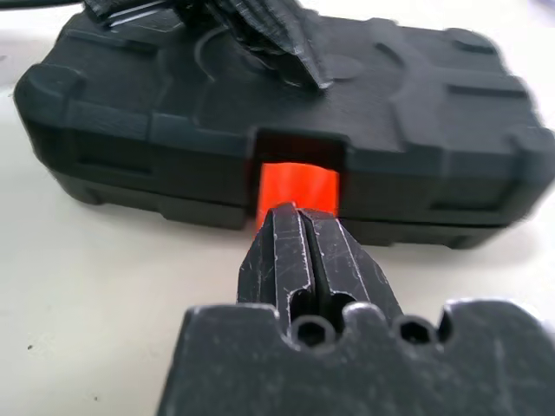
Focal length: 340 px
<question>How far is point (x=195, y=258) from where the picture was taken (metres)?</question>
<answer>Around 0.160 m</answer>
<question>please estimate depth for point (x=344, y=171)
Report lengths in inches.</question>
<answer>Around 5.2 in</answer>
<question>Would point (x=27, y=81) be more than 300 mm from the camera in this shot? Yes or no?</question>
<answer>No</answer>
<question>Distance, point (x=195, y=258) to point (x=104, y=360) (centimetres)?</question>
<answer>Around 5.4 cm</answer>
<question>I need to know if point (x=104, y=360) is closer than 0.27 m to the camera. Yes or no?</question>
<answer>Yes</answer>
